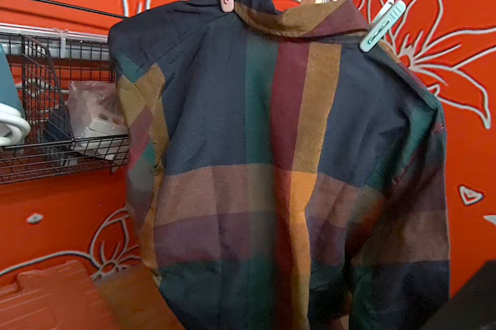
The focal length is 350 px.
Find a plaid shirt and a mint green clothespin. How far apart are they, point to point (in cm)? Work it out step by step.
Plaid shirt: at (286, 176), depth ≈ 36.6 cm
Mint green clothespin: at (394, 8), depth ≈ 36.2 cm
Difference in the image plane ≈ 19.7 cm
Depth difference = 36.6 - 36.2 = 0.4 cm
Total distance = √(difference in the image plane² + depth difference²) = √(19.7² + 0.4²) = 19.7 cm
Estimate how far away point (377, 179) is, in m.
0.443
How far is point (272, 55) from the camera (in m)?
0.380
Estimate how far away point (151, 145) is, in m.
0.368
